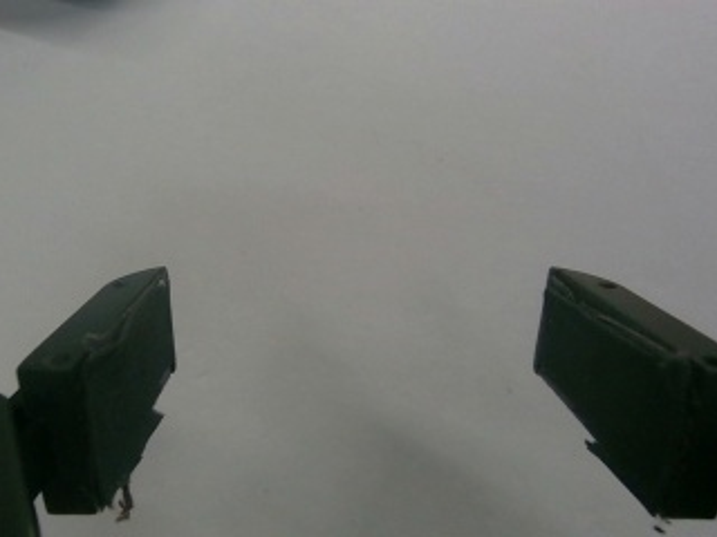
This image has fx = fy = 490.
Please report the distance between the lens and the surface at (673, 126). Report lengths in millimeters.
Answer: Depth: 244mm.
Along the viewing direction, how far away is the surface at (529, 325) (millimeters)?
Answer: I'd say 163mm.
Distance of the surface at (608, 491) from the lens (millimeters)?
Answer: 137mm or so.
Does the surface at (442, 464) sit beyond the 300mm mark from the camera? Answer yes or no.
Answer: No.
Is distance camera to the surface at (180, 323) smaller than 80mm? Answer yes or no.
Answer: No.
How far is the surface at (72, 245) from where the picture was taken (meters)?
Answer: The depth is 0.149m.
